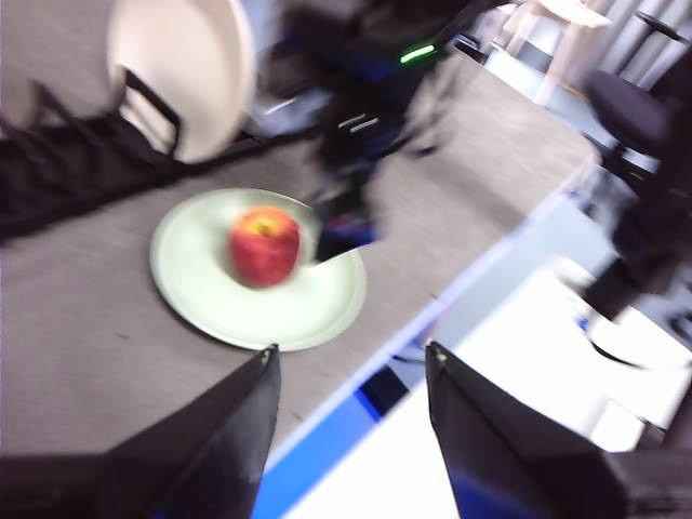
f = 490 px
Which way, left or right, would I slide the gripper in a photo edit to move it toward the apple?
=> left
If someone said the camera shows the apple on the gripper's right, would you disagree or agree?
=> disagree
